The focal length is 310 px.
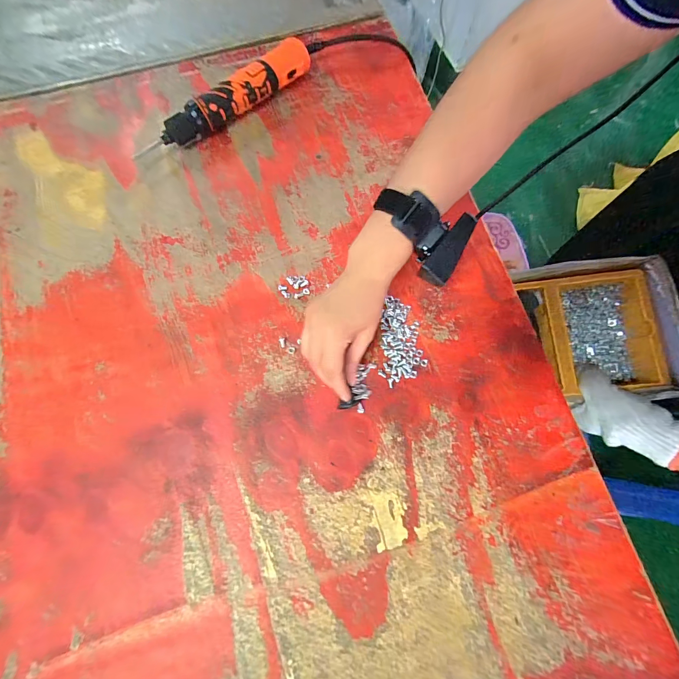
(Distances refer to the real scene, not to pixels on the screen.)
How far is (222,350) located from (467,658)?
0.396 metres

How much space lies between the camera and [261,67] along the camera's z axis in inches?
16.61

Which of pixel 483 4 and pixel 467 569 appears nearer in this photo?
pixel 467 569

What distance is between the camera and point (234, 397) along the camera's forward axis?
351 millimetres

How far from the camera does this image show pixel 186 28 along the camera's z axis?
0.496 metres

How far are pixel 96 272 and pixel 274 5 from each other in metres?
0.506

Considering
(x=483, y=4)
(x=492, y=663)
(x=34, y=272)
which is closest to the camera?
(x=492, y=663)

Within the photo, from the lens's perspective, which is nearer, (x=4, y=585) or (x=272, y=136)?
(x=4, y=585)

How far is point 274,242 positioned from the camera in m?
0.399

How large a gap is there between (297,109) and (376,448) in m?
0.479

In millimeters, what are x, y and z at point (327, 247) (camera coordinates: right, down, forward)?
(-15, -118, 398)

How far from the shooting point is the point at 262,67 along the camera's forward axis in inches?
16.60

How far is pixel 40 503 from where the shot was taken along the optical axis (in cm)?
32.7

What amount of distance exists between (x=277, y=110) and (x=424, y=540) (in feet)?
1.915

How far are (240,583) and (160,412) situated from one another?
0.636 feet

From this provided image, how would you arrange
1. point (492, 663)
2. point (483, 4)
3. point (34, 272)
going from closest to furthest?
point (492, 663)
point (34, 272)
point (483, 4)

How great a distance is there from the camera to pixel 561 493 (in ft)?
1.081

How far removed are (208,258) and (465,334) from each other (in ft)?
1.085

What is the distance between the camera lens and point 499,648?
298 millimetres

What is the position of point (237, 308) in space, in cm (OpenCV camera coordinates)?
(-12.4, -3.8, 37.8)

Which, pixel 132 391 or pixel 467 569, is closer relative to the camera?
pixel 467 569

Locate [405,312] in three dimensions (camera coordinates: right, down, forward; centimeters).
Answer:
(7.9, -3.2, 37.2)

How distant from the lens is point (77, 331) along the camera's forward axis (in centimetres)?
37.1
